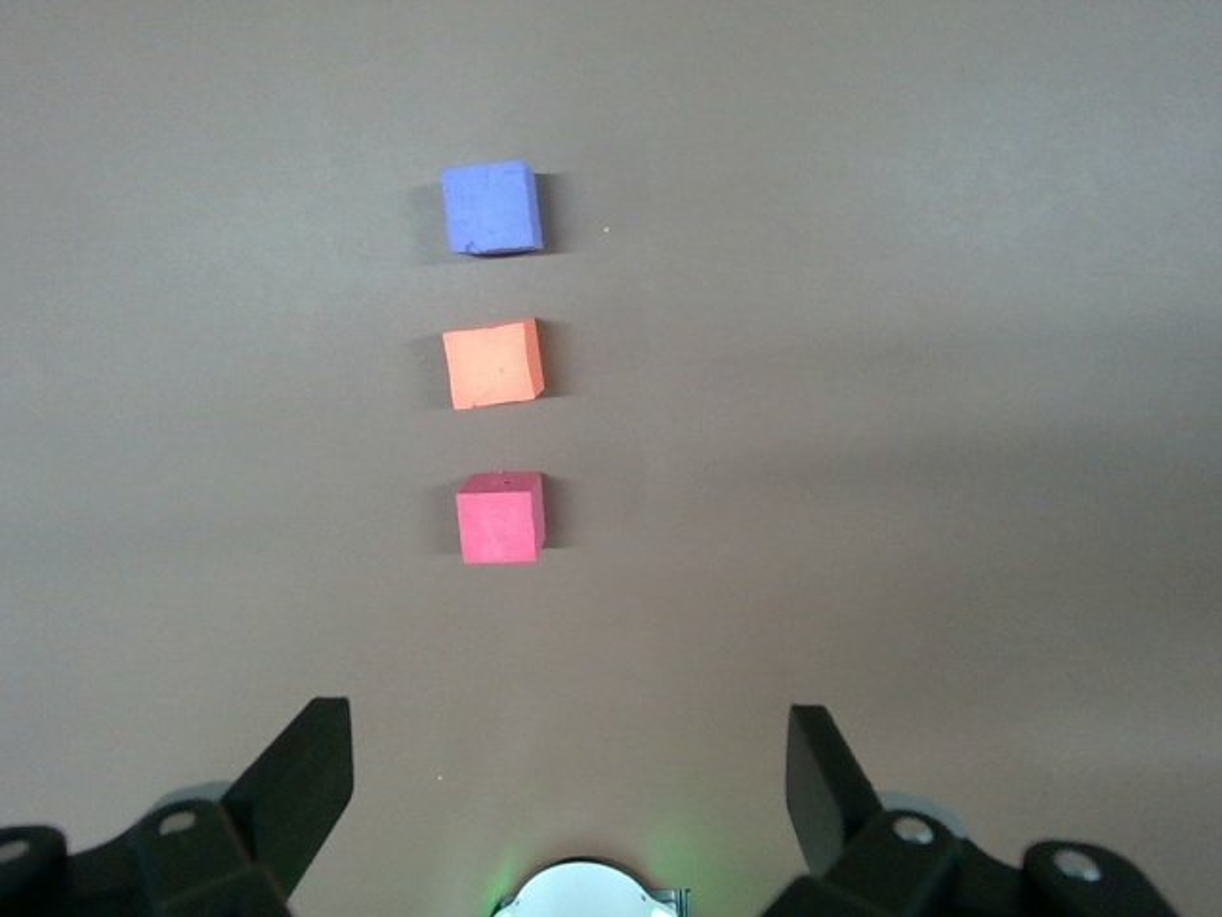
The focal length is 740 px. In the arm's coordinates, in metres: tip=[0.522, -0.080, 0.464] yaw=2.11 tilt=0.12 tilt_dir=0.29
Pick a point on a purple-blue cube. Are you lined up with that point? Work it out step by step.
Purple-blue cube: at (491, 207)
Going straight down, the gripper lands at: (621, 425)
Error right in the picture ≈ -0.089 m
Error up in the picture ≈ 0.170 m
Picture right, in the arm's axes = (cos(yaw), sin(yaw)) = (cos(2.11), sin(2.11)) = (-0.513, 0.858)
Picture up, in the arm's axes = (-sin(yaw), cos(yaw)) = (-0.858, -0.513)
Move = error right · picture right + error up · picture up = -0.089 · (-0.513, 0.858) + 0.170 · (-0.858, -0.513) = (-0.100, -0.164) m
Target = tip + move = (0.522, -0.080) + (-0.100, -0.164) = (0.422, -0.244) m
Length of the move = √((-0.100)² + (-0.164)²) = 0.192 m
Lined up (within 0.02 m)? 0.192 ≥ 0.02, so no
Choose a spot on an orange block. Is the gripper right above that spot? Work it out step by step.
Orange block: at (495, 363)
Going straight down, the gripper lands at: (621, 425)
Error right in the picture ≈ -0.092 m
Error up in the picture ≈ 0.057 m
Picture right, in the arm's axes = (cos(yaw), sin(yaw)) = (cos(2.11), sin(2.11)) = (-0.513, 0.858)
Picture up, in the arm's axes = (-sin(yaw), cos(yaw)) = (-0.858, -0.513)
Move = error right · picture right + error up · picture up = -0.092 · (-0.513, 0.858) + 0.057 · (-0.858, -0.513) = (-0.002, -0.108) m
Target = tip + move = (0.522, -0.080) + (-0.002, -0.108) = (0.520, -0.188) m
Length of the move = √((-0.002)² + (-0.108)²) = 0.108 m
Lined up (within 0.02 m)? 0.108 ≥ 0.02, so no
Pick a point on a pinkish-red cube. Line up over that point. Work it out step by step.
Pinkish-red cube: at (501, 518)
Going straight down, the gripper lands at: (621, 425)
Error right in the picture ≈ -0.095 m
Error up in the picture ≈ -0.065 m
Picture right, in the arm's axes = (cos(yaw), sin(yaw)) = (cos(2.11), sin(2.11)) = (-0.513, 0.858)
Picture up, in the arm's axes = (-sin(yaw), cos(yaw)) = (-0.858, -0.513)
Move = error right · picture right + error up · picture up = -0.095 · (-0.513, 0.858) + (-0.065) · (-0.858, -0.513) = (0.105, -0.048) m
Target = tip + move = (0.522, -0.080) + (0.105, -0.048) = (0.627, -0.128) m
Length of the move = √(0.105² + (-0.048)²) = 0.115 m
Lined up before moving (within 0.02 m)? 0.115 ≥ 0.02, so no
